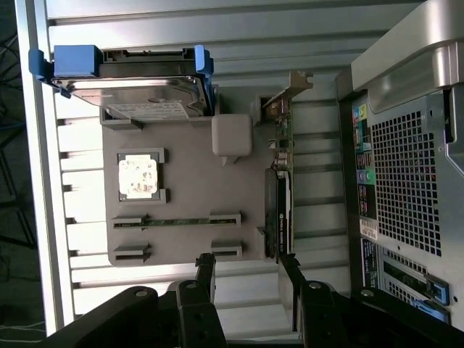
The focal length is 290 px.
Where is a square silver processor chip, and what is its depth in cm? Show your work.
Pixel: (138, 168)
Edges: (137, 154), (138, 198)
Apparent size = √((138 - 137)² + (198 - 154)²) = 44 px
Physical size ≈ 5.1 cm
Distance from the camera = focal length × physical size / apparent size = 290 × 5.1 / 44 = 33.6 cm
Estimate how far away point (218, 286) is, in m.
0.35
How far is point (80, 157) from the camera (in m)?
0.34
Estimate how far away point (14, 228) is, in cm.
120.6
